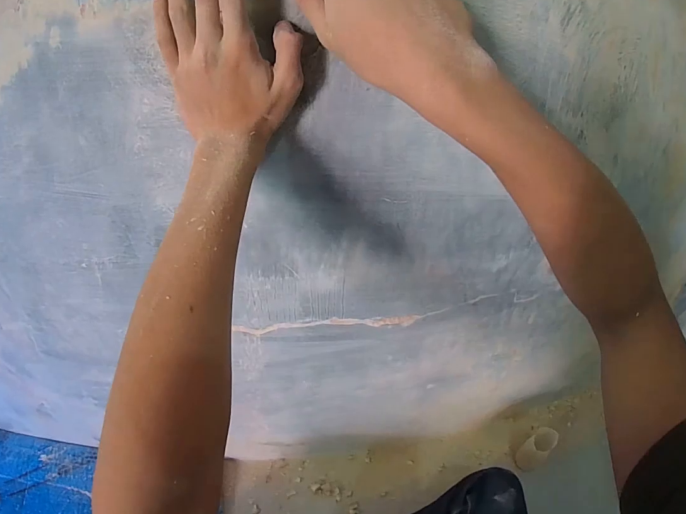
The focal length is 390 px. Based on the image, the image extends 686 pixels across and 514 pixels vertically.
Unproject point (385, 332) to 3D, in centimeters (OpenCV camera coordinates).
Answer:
(5.8, 10.0, 51.2)

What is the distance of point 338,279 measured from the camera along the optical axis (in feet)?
1.43

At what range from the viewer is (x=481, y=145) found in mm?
195

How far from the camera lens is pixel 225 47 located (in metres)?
0.23

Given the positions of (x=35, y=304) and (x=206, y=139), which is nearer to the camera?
(x=206, y=139)

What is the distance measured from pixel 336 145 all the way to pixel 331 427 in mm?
529

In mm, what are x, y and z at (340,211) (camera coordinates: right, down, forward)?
(-2, -45, 381)

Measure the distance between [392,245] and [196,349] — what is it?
10.47 inches

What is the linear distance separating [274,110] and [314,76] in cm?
5.1

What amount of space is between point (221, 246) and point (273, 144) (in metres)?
0.13

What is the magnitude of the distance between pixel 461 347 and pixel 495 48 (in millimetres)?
422

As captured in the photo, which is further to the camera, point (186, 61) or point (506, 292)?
point (506, 292)

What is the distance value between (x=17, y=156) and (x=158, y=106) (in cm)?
17.0

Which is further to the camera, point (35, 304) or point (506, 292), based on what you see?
point (506, 292)

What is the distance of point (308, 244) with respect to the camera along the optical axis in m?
0.40

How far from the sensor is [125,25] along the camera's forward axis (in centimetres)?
23.2

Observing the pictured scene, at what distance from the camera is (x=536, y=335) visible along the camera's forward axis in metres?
0.61

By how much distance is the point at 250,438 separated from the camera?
0.66 m

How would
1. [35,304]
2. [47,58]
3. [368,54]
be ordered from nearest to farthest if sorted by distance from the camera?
[368,54] < [47,58] < [35,304]

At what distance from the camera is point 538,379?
2.405 ft

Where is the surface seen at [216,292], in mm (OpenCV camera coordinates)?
(-76, 23, 227)

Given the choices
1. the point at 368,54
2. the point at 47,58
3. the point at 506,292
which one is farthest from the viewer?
the point at 506,292

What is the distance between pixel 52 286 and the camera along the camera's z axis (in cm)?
37.8
